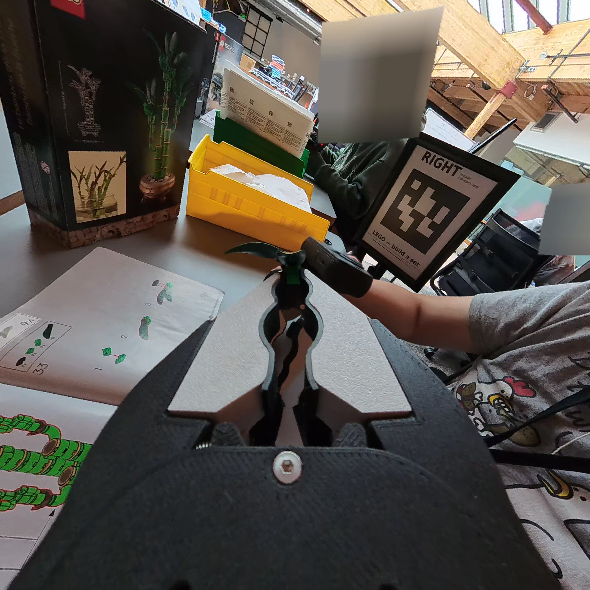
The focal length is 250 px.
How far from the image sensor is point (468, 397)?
1.243 ft

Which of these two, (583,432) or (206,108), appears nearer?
(583,432)

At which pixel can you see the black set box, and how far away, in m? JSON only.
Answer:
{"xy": [96, 112], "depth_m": 0.252}

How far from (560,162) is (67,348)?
7812mm

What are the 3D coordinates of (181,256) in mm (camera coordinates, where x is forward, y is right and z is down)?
(393, -180, -61)

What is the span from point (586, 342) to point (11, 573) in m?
0.558

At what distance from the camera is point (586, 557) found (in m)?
0.238

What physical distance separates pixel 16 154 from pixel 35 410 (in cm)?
26.4

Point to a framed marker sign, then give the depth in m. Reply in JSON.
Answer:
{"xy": [427, 207], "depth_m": 0.599}

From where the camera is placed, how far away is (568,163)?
4769 mm

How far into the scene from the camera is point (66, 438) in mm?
187

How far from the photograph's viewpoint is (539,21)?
458.2 cm

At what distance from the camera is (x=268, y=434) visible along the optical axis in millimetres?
256

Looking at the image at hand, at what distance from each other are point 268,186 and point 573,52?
281.42 inches

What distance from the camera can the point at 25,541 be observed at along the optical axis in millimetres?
151

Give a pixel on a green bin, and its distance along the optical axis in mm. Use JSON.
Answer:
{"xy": [255, 143], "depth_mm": 715}

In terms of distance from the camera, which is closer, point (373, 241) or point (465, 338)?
point (465, 338)

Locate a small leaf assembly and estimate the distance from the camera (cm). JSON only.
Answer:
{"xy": [291, 271], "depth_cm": 12.4}

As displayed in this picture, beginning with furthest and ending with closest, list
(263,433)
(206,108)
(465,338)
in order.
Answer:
1. (206,108)
2. (465,338)
3. (263,433)

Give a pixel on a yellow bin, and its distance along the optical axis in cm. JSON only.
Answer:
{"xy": [249, 201], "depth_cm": 46.8}

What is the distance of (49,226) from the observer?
0.300 metres

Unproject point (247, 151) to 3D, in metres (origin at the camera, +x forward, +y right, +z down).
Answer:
(0.729, -0.139, -0.423)
